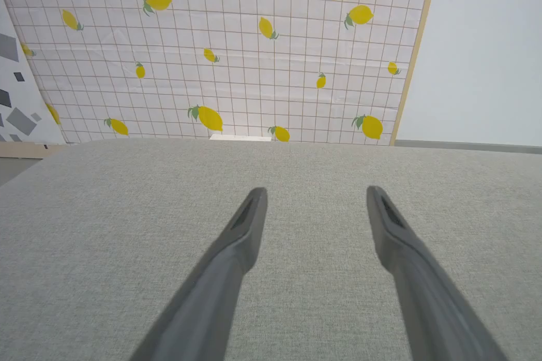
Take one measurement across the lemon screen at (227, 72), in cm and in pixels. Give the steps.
Physical size ≈ 126.6 cm
Edges: (32, 72), (407, 72)
Size in pixels = 407 - 32 = 375 px
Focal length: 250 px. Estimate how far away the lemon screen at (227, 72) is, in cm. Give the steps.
Distance from the camera = focal length · physical size / size in pixels = 250 · 126.6 / 375 = 84.4 cm
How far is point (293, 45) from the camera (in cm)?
78.4
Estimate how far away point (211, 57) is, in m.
0.80
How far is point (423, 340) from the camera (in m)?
0.06
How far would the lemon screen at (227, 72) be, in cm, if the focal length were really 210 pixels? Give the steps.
Distance from the camera = focal length · physical size / size in pixels = 210 · 126.6 / 375 = 70.9 cm
